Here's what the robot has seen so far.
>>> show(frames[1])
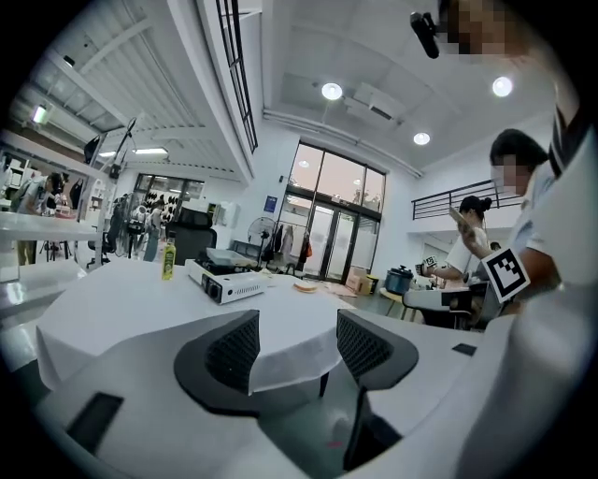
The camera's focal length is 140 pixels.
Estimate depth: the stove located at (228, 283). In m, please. 0.47 metres
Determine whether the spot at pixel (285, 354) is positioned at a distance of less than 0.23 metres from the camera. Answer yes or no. No
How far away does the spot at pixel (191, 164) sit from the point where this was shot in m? 3.50 metres
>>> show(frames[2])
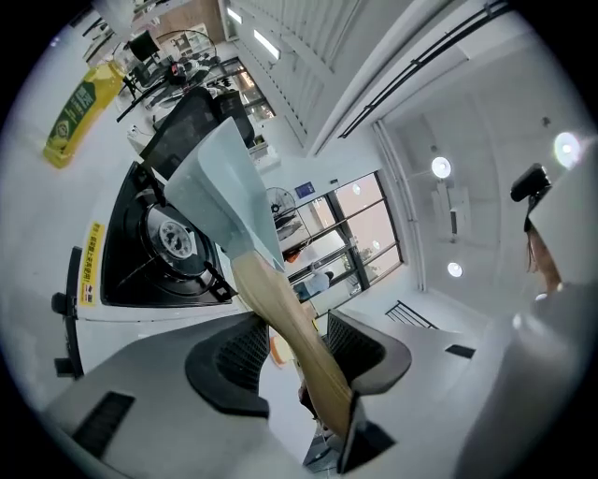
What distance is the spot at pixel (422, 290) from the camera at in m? 4.51 metres
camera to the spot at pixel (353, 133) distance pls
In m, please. 3.49 metres
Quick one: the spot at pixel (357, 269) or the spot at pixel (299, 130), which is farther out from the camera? The spot at pixel (357, 269)
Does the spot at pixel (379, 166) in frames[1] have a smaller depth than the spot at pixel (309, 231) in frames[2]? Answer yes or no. No
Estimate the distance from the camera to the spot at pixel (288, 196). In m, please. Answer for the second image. 3.34 metres
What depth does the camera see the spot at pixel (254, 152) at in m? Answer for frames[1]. 3.96 metres
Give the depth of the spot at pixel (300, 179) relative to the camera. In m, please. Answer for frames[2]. 3.45 metres
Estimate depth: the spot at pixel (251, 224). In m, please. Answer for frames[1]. 3.74 metres
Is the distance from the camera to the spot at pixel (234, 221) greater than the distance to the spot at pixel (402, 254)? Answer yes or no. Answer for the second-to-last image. No
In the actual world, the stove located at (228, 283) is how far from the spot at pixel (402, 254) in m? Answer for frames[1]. 5.92 metres
